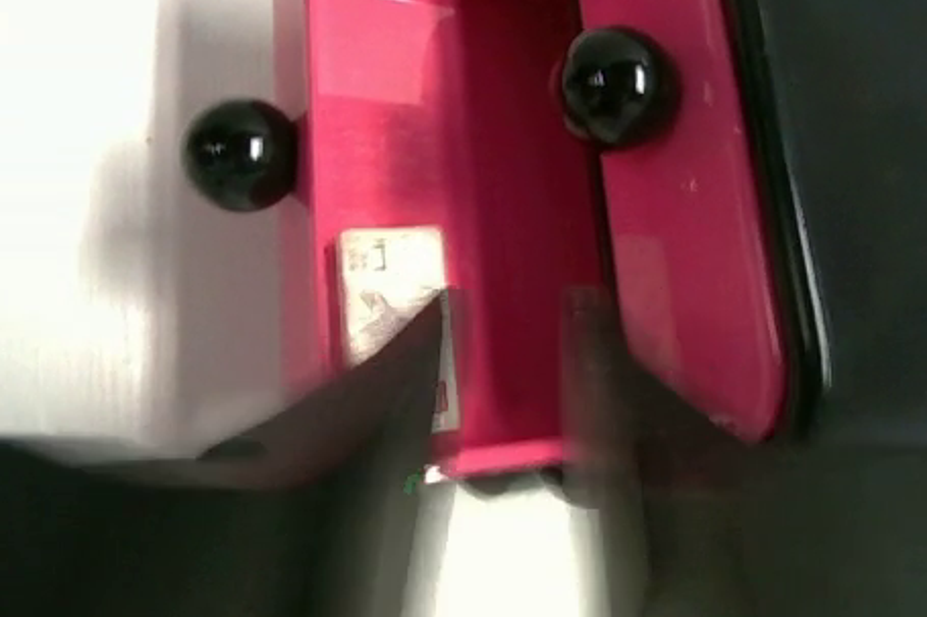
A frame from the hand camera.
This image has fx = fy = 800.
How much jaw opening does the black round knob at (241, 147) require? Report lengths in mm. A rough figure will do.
Looks like 26 mm.
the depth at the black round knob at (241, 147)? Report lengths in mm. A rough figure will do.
191 mm or so.
